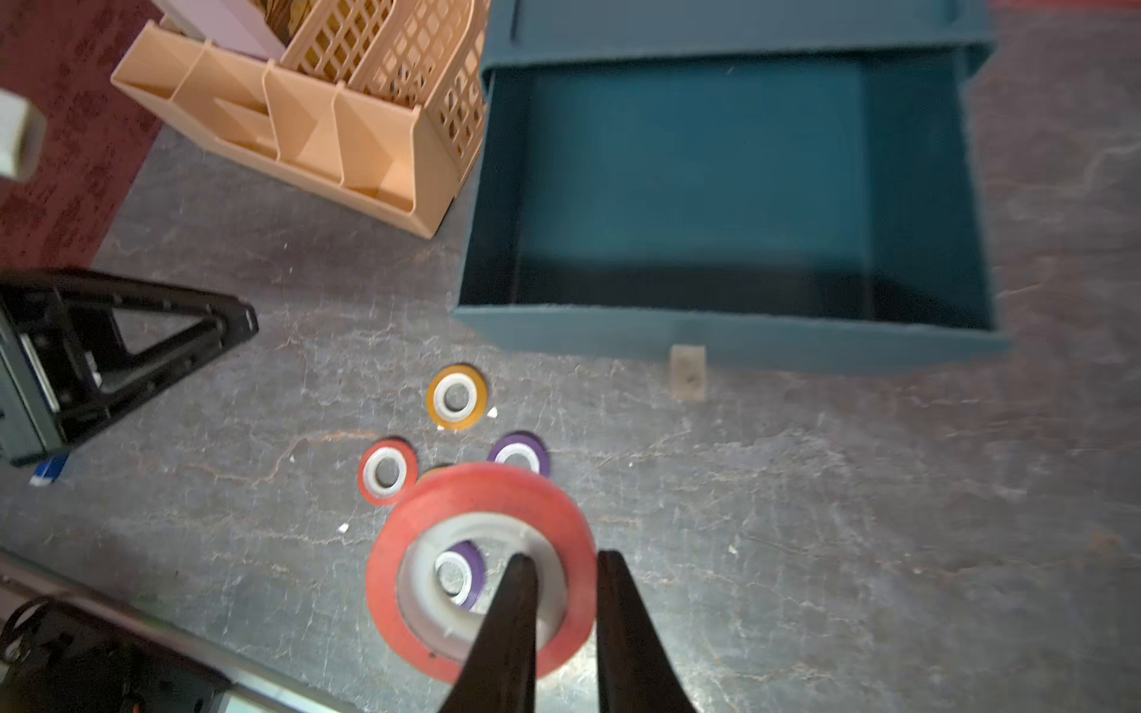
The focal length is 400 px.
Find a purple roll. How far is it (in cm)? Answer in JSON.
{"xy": [517, 444], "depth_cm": 34.1}
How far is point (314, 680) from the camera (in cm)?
32.4
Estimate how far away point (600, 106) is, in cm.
22.7
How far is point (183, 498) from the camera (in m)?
0.38
